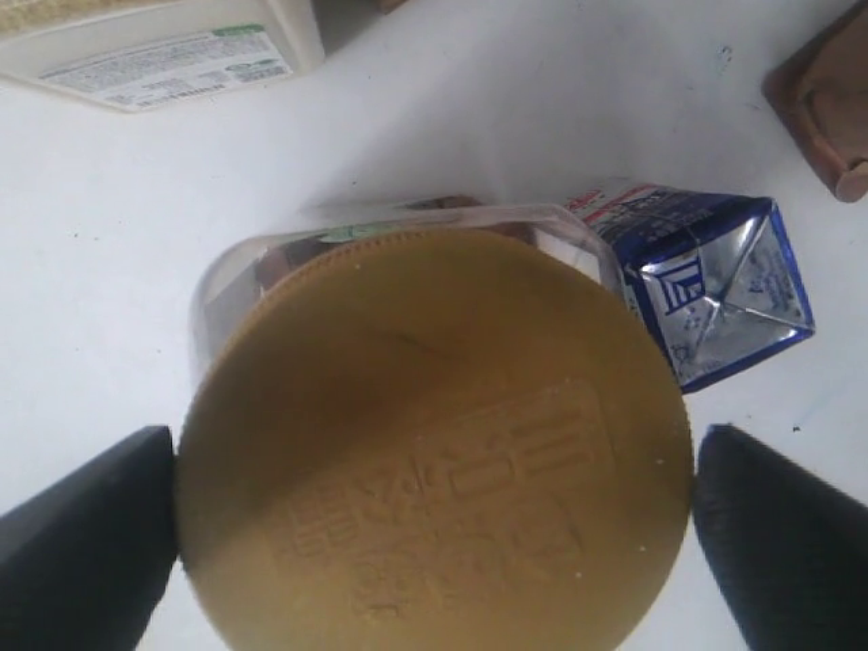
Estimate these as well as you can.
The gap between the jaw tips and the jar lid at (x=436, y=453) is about 1.6 centimetres.
